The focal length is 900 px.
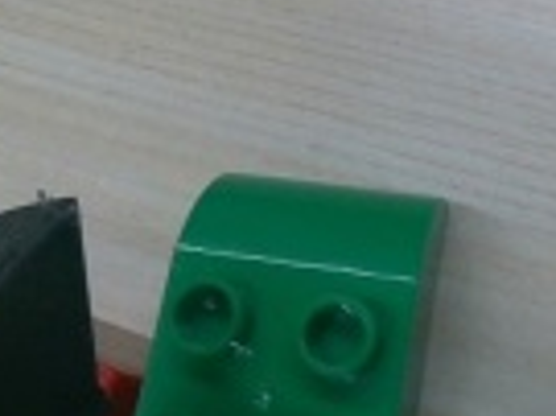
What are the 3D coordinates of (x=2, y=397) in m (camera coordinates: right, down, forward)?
(-0.022, 0.015, 0.078)

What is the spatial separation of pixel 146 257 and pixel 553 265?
6.1cm

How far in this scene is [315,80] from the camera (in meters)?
0.142

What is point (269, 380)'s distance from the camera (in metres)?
0.109

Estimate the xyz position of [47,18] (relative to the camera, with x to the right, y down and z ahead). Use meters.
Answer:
(-0.038, -0.032, 0.158)

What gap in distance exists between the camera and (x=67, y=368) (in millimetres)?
89

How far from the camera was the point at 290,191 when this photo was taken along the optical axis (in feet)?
0.407

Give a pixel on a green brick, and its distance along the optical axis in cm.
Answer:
(290, 360), 10.9 cm

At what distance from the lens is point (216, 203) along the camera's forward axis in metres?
0.122

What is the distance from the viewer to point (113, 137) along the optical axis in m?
0.148

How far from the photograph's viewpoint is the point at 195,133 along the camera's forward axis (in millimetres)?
145

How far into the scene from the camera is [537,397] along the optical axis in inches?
4.71
